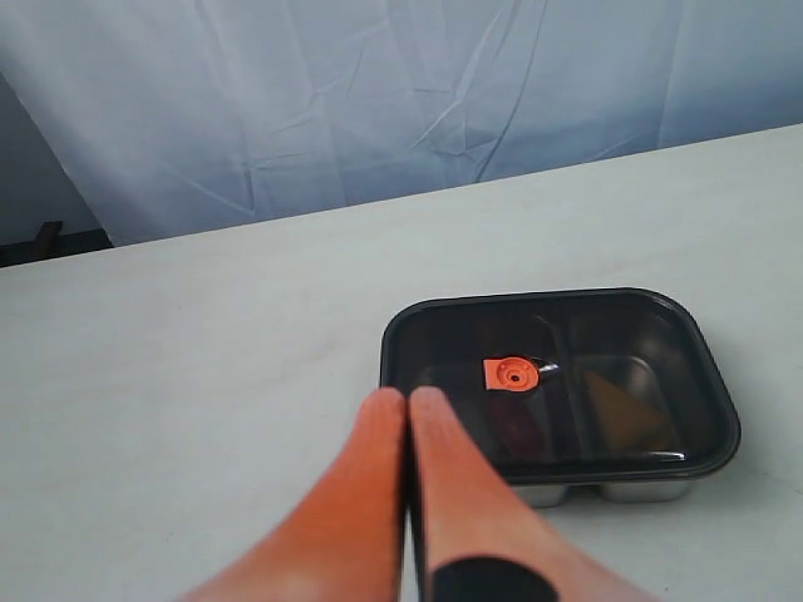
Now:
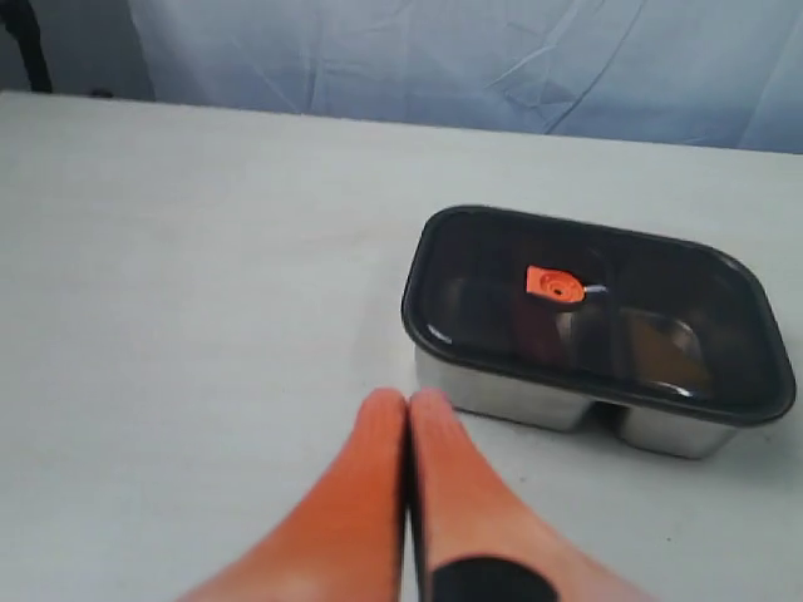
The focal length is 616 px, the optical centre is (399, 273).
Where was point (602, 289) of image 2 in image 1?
[553, 366]
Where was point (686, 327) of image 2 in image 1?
[641, 361]
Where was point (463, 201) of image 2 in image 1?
[416, 277]
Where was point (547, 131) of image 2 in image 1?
[478, 173]
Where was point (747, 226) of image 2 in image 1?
[679, 233]
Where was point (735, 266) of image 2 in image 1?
[668, 304]
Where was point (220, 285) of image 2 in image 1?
[209, 433]
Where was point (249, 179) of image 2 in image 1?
[212, 308]
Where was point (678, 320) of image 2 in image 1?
[631, 356]
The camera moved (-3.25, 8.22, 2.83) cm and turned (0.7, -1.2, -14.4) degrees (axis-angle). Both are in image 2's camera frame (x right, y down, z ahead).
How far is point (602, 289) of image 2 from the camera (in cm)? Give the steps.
In image 1: (553, 366)
Lens distortion: small
Without the rotation = (553, 366) rotated by (-0.7, 1.2, 14.4) degrees = (538, 411)
Parallax in y = 411 - 289 = 122 px
Pixels from centre = 411 - 273 = 138 px
Depth = (focal length * move down - pixels from centre * move ahead) / parallax = (616 * 8.22 - 138 * 2.83) / 122 = (5063.52 - 390.54) / 122 = 4672.98 / 122 = 38.3 cm
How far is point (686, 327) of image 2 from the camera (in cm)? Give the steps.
In image 1: (641, 361)
Lens distortion: small
Without the rotation = (641, 361) rotated by (-0.7, 1.2, 14.4) degrees = (626, 429)
Parallax in y = 429 - 327 = 102 px
Pixels from centre = 429 - 273 = 156 px
Depth = (focal length * move down - pixels from centre * move ahead) / parallax = (616 * 8.22 - 156 * 2.83) / 102 = (5063.52 - 441.48) / 102 = 4622.04 / 102 = 45.3 cm
